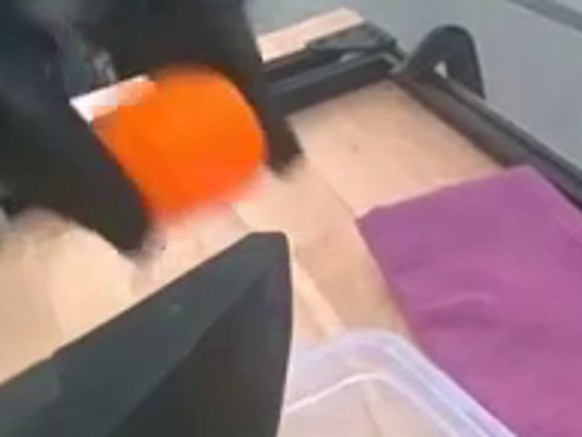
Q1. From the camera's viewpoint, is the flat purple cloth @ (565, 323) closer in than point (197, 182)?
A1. no

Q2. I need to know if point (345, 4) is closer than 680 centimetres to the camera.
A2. yes

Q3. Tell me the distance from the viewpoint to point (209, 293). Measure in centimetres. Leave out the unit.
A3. 9.2

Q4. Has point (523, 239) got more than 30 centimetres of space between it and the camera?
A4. yes

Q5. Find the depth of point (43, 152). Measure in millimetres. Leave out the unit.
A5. 258

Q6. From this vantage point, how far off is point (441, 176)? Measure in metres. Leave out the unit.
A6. 0.632

